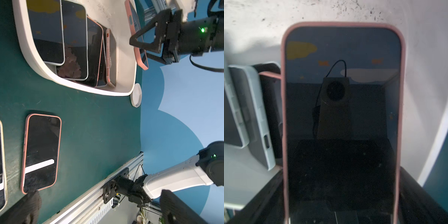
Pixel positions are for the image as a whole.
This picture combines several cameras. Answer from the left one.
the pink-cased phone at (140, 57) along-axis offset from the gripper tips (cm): 24.9
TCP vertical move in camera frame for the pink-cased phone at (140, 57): up
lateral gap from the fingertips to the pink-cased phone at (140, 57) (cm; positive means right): +8.9
